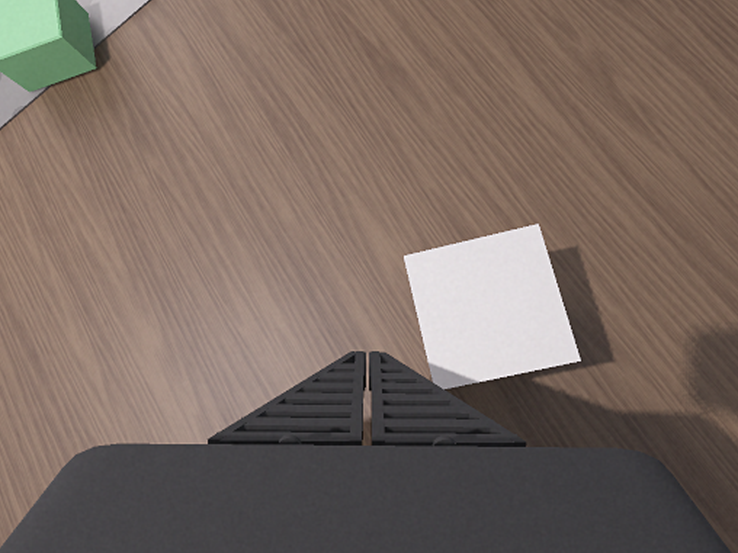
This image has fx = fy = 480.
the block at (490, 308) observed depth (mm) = 170
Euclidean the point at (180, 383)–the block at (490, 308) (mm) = 155
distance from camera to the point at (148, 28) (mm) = 283
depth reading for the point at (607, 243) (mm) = 218
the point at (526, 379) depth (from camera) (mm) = 210
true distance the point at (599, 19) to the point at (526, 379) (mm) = 185
